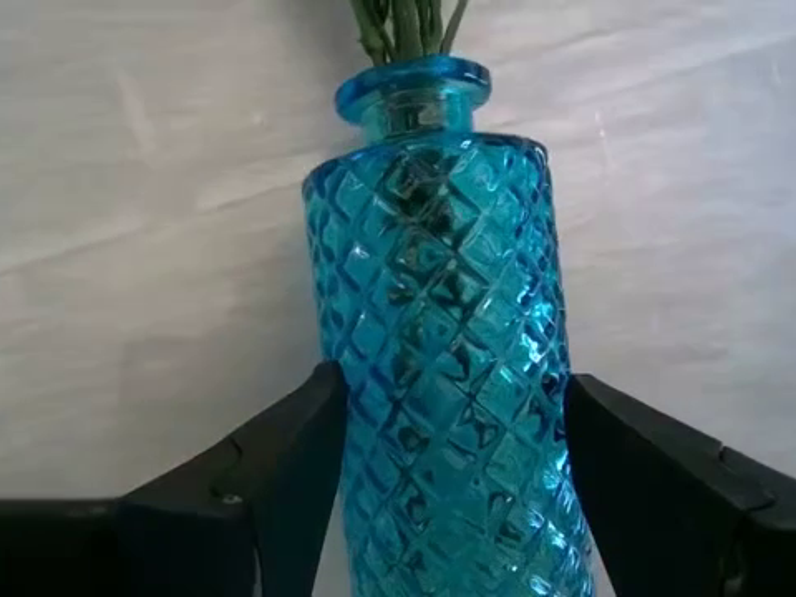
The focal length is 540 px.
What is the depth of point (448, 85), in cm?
9.9
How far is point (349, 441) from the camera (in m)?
0.102
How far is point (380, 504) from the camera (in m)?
0.098
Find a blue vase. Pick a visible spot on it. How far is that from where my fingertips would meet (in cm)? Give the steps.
Where the fingertips would meet: pixel (438, 397), depth ≈ 11.0 cm
Blue vase: pixel (428, 206), depth ≈ 9.4 cm
Ahead = object depth - fingertip depth = 9.4 - 11.0 = -1.6 cm
Right of the fingertips ≈ -0.3 cm
Down from the fingertips ≈ -3.6 cm
Straight-line distance = √(ahead² + right² + down²) = √((-1.6)² + (-0.3)² + (-3.6)²) = 4.0 cm
